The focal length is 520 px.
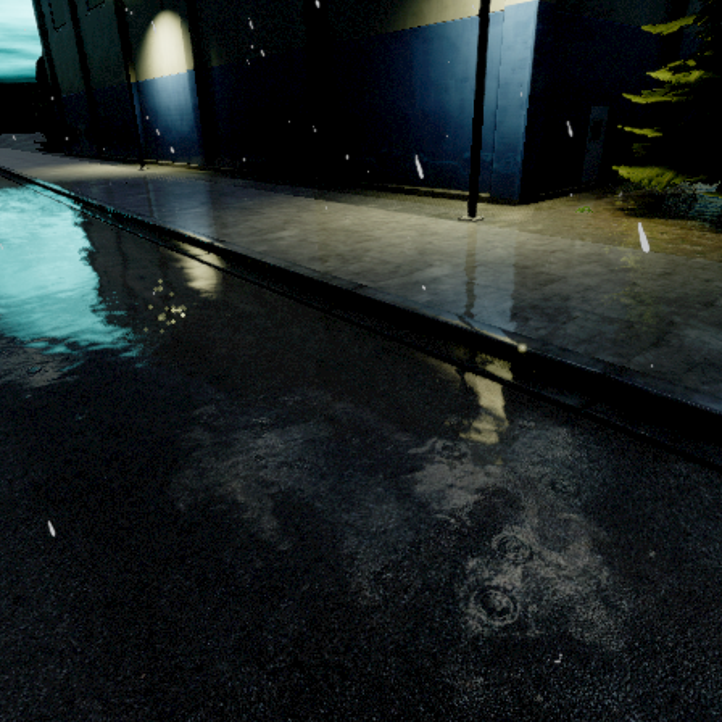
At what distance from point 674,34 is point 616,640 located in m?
23.5

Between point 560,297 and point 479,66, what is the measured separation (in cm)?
765

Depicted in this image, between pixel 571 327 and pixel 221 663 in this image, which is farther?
pixel 571 327

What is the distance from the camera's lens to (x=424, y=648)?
9.41 ft

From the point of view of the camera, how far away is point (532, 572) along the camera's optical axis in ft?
10.8

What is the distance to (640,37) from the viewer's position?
17.8 metres

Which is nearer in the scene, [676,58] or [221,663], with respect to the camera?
[221,663]

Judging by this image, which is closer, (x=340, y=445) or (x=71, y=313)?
(x=340, y=445)

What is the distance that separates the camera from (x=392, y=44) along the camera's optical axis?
1701 centimetres

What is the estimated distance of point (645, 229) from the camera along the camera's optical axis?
38.3 ft

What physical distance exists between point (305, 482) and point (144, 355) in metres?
3.28

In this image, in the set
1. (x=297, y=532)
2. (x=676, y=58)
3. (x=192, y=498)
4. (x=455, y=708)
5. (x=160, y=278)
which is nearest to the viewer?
(x=455, y=708)

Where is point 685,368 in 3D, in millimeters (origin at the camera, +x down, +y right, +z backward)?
(55, 3182, -5163)

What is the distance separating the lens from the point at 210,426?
15.9 feet

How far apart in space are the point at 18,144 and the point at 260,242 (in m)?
78.1

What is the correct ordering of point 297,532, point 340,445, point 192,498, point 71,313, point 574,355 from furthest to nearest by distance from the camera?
point 71,313, point 574,355, point 340,445, point 192,498, point 297,532

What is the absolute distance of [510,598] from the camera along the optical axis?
3.14 meters

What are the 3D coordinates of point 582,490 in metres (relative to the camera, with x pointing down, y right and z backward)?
(0.96, 1.65, -3.98)

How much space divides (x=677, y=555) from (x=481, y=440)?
5.24ft

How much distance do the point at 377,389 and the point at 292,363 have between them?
1169 mm

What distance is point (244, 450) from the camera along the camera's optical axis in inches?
177

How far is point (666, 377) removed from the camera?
16.4 ft

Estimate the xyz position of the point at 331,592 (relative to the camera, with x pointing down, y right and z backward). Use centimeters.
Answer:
(137, -18, -319)
